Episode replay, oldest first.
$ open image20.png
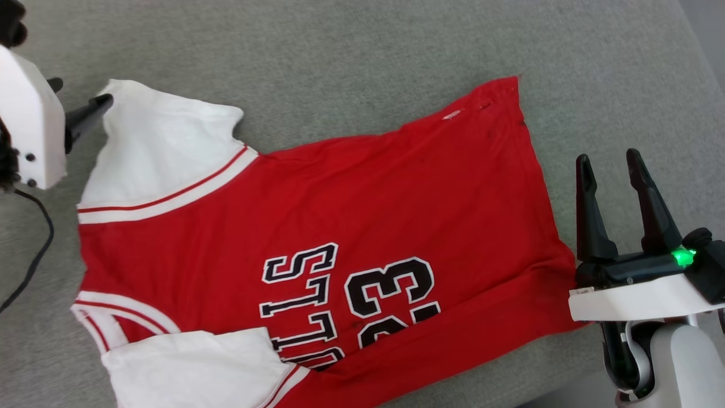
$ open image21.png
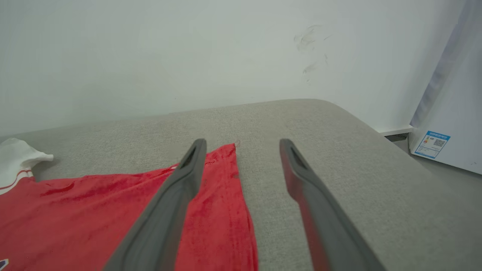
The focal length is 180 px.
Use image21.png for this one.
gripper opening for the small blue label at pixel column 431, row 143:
76 millimeters.
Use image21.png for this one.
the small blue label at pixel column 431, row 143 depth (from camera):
670 millimeters.
